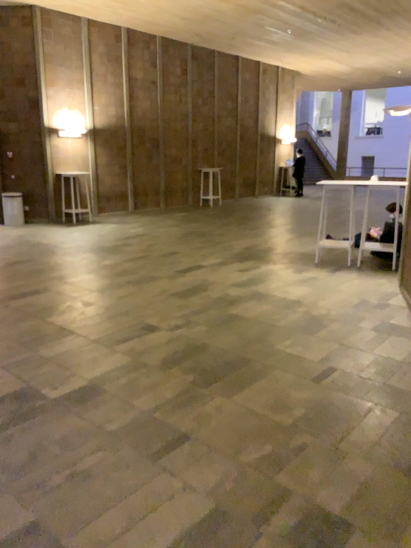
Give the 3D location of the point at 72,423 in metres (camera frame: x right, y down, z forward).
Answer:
(-0.79, 0.93, 2.75)

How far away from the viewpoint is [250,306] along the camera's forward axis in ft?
16.1

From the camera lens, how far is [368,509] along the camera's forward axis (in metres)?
2.09

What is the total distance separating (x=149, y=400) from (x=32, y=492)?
97cm

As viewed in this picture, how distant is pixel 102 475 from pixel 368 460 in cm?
139

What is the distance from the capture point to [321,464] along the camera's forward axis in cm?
239

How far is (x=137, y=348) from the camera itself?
12.6ft

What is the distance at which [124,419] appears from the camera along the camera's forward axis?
9.18 feet

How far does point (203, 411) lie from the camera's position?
2.90m

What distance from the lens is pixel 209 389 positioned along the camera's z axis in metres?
3.17

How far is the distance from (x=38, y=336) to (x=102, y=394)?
1.29m

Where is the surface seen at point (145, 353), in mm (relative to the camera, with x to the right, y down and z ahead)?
(-482, 696, 3750)

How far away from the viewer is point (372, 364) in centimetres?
354

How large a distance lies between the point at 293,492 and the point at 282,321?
7.79 feet

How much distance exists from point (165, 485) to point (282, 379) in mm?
1344

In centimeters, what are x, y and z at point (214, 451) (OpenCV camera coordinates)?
(5, 100, 250)

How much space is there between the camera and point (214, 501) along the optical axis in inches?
84.5
